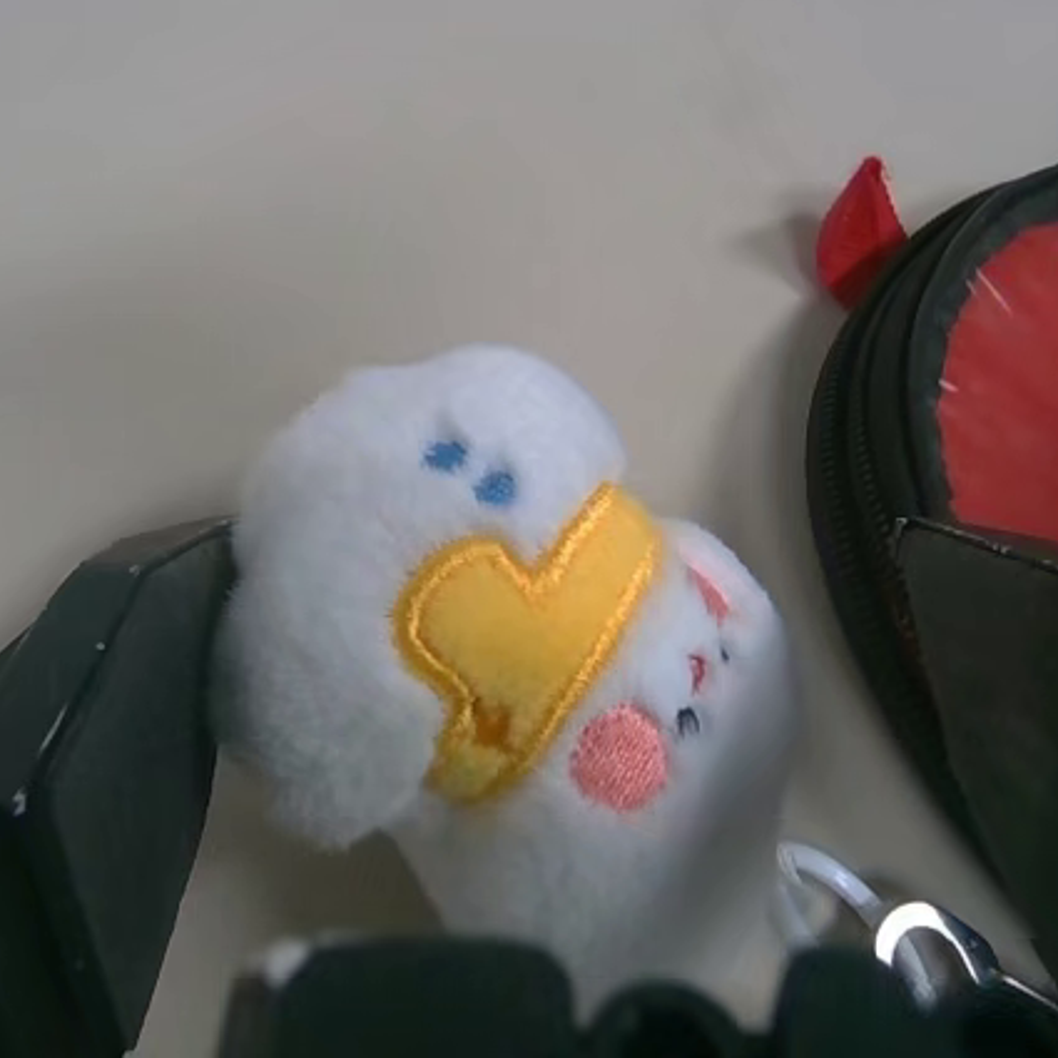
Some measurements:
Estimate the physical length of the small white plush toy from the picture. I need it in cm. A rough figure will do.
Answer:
around 7cm
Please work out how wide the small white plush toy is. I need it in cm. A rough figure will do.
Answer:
around 4cm
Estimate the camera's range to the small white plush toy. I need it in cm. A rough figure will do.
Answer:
around 9cm
